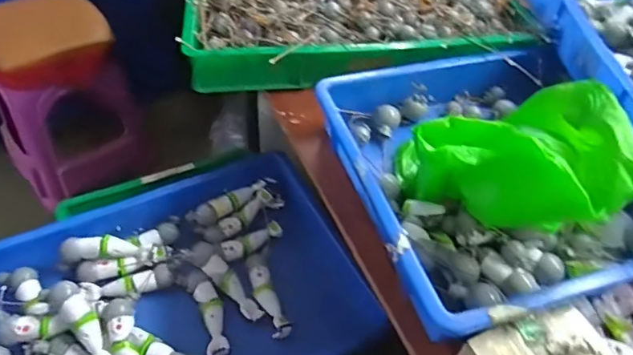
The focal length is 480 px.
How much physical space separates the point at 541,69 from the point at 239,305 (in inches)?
23.05

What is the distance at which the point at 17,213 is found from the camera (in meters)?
1.53

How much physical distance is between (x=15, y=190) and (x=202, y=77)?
45.93 inches

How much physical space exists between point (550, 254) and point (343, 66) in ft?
1.27

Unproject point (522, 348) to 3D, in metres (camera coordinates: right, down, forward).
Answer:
(0.189, 0.157, 0.452)

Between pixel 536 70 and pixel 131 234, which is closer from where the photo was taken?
pixel 536 70

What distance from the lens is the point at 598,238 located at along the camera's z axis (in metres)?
0.53

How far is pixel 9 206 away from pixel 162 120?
55.4cm

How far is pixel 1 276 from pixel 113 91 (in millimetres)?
800

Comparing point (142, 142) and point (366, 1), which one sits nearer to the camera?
point (366, 1)

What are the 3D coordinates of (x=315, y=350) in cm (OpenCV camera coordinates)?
(-0.1, 24.2, 68.8)

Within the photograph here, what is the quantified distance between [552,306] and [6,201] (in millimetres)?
1591

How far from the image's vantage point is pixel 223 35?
740mm

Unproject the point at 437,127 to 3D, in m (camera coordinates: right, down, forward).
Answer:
(0.133, -0.056, 0.532)

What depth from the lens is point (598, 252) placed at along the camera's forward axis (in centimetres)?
52.4

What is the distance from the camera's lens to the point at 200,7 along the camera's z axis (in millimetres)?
784

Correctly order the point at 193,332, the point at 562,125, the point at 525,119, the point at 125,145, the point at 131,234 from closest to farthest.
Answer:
the point at 562,125 → the point at 525,119 → the point at 193,332 → the point at 131,234 → the point at 125,145

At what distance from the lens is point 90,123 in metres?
1.39

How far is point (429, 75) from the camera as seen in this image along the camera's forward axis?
694 mm

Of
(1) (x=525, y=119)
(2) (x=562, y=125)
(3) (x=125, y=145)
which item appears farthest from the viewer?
(3) (x=125, y=145)

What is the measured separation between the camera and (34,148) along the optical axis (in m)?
1.30

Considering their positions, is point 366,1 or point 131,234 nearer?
point 366,1

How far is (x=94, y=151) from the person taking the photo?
1421 millimetres
